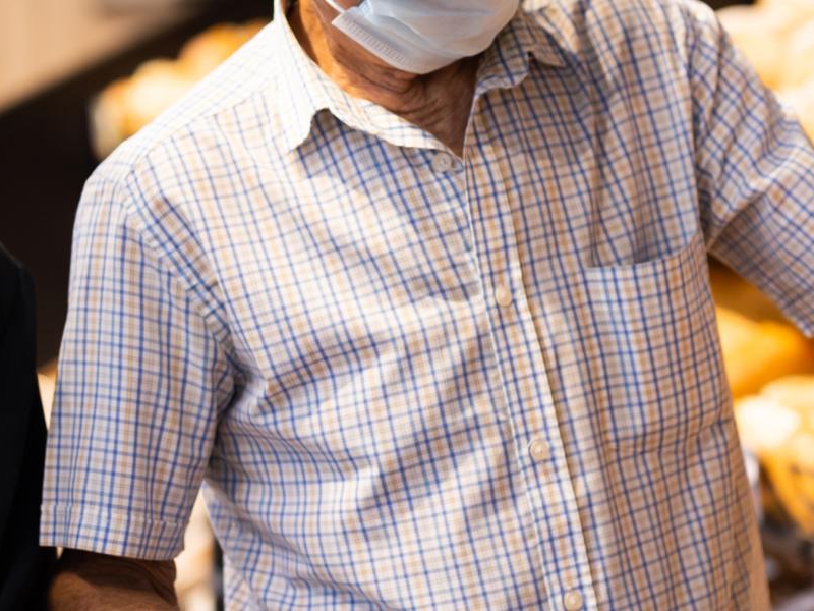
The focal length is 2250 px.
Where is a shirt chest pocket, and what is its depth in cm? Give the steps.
Position in the image: (651, 350)
Edges: (649, 260), (654, 448)
Apparent size = sqrt((654 - 649)^2 + (448 - 260)^2) = 188 px
Physical size ≈ 13.7 cm
Distance from the camera = focal length * physical size / apparent size = 2250 * 13.7 / 188 = 164.0 cm
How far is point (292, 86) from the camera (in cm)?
162.5
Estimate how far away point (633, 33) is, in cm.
170.9
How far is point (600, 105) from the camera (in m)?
1.693
